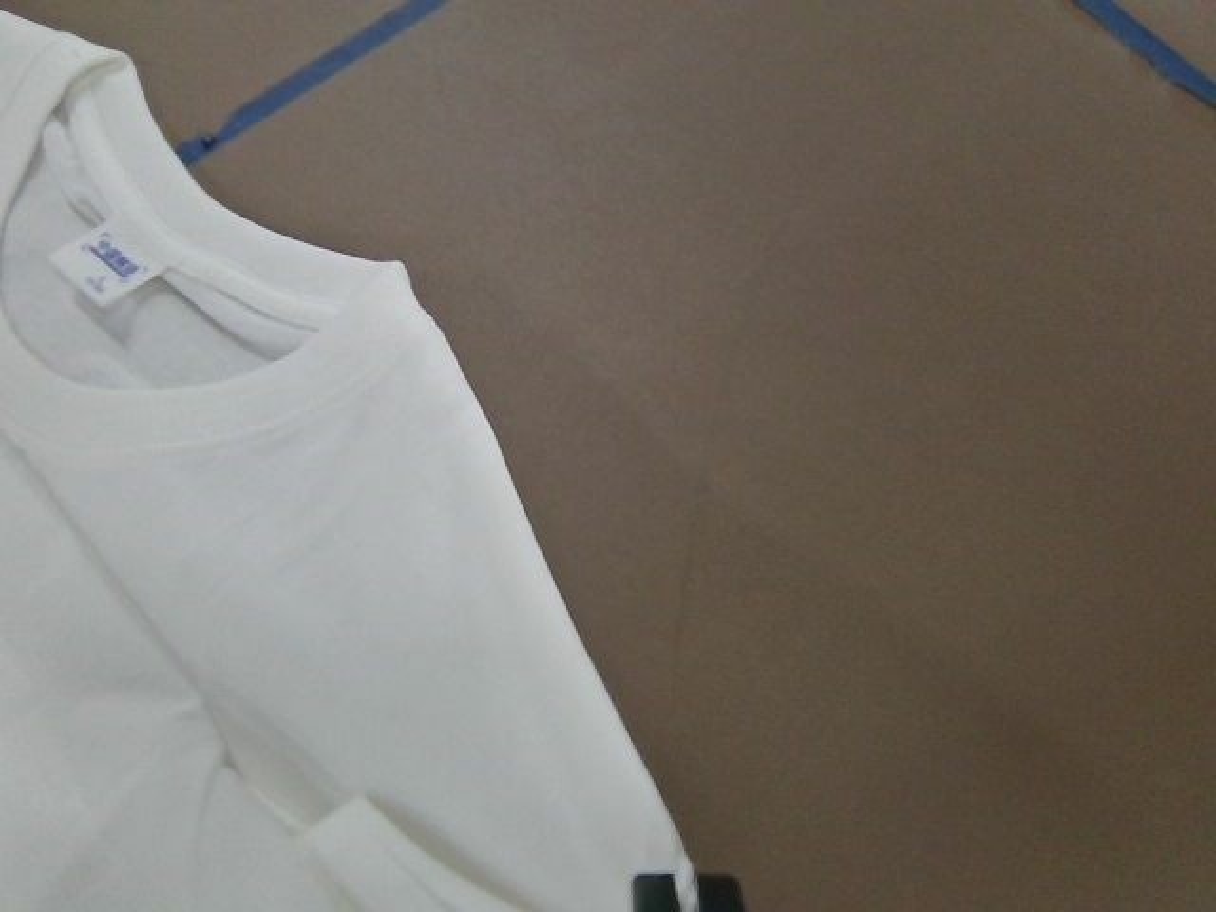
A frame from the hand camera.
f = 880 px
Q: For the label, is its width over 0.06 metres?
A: No.
